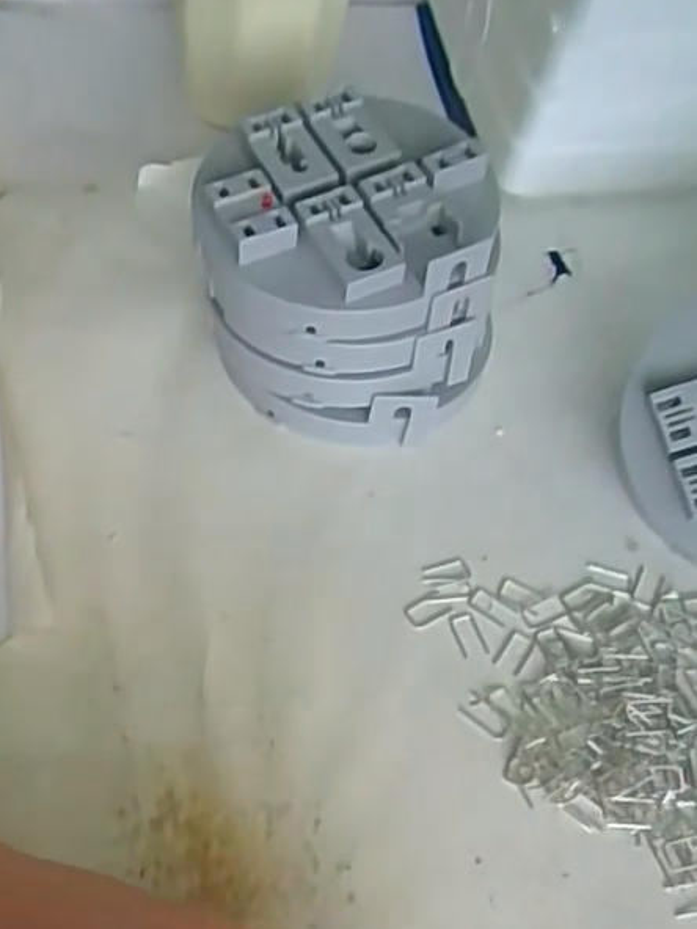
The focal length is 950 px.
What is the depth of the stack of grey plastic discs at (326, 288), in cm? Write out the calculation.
Endpoints: (344, 90), (344, 443)
Physical size: about 12.8 cm
Size in the image = 443 - 90 = 353 px
Distance from the camera = focal length * physical size / size in the image = 950 * 12.8 / 353 = 34.4 cm
